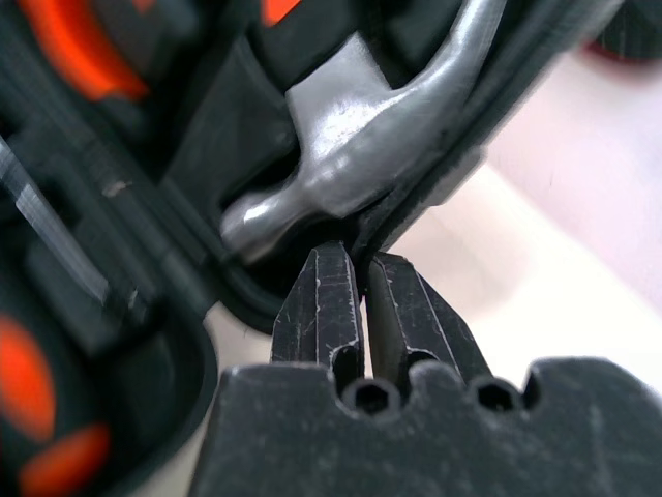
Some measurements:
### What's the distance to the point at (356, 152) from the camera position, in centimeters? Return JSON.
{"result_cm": 9.4}

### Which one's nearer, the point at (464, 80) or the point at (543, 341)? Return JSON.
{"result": "point at (464, 80)"}

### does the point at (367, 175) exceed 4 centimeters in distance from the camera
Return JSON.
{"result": true}

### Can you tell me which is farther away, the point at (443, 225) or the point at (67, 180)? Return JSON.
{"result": "point at (443, 225)"}

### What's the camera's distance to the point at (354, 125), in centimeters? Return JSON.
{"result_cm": 9.4}

